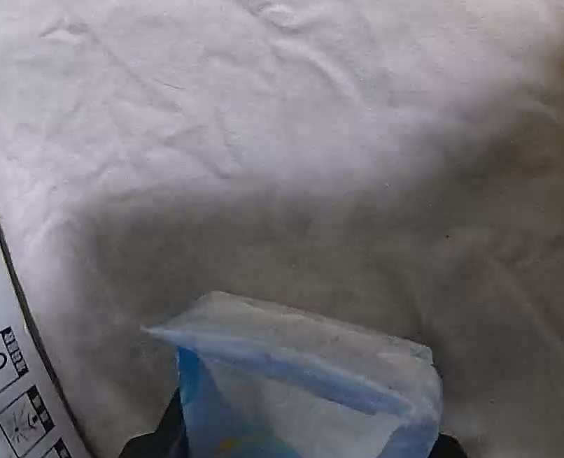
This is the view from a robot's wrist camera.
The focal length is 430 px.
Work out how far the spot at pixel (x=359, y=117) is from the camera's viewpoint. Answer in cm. 9.0
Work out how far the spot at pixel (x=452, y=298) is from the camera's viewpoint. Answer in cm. 8.9
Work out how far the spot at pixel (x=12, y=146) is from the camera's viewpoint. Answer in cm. 10.8
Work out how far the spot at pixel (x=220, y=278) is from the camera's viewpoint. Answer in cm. 10.0
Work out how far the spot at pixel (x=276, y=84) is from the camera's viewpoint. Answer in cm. 9.2
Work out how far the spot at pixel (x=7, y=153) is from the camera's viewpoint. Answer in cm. 10.9
